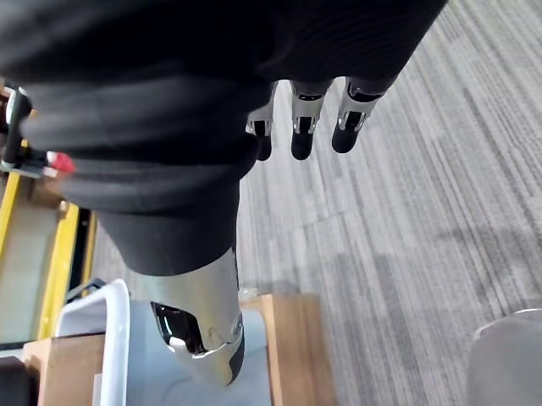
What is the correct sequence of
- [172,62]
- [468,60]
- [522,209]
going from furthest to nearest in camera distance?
[468,60] → [522,209] → [172,62]

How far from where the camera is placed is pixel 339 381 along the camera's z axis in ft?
1.905

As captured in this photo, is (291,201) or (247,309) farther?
(291,201)

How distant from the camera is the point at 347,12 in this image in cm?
5.1

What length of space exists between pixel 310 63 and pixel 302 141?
0.304ft

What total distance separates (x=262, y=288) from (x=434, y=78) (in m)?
0.694

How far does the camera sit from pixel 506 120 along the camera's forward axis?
486 millimetres

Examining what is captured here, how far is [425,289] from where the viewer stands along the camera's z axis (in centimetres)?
51.9

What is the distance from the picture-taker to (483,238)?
47.5cm

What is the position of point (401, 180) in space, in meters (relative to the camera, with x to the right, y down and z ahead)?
(0.311, -0.076, 0.592)

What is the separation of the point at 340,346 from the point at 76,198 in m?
0.654

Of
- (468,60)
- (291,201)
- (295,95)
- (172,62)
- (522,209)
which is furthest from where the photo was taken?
(291,201)

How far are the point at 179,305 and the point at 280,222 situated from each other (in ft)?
2.391

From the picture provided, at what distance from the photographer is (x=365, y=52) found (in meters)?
0.062

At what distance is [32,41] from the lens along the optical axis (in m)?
0.039

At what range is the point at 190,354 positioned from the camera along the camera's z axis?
0.093 meters

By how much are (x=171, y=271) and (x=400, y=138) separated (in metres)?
0.673

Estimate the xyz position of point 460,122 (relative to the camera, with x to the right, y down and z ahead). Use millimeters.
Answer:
(403, -190, 537)

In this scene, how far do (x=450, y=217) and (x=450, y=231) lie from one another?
0.027 m

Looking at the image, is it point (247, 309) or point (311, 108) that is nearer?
point (311, 108)

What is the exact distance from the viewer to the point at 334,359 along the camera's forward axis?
0.598m

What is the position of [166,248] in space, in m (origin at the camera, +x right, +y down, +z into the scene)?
(-0.025, 0.009, 0.065)
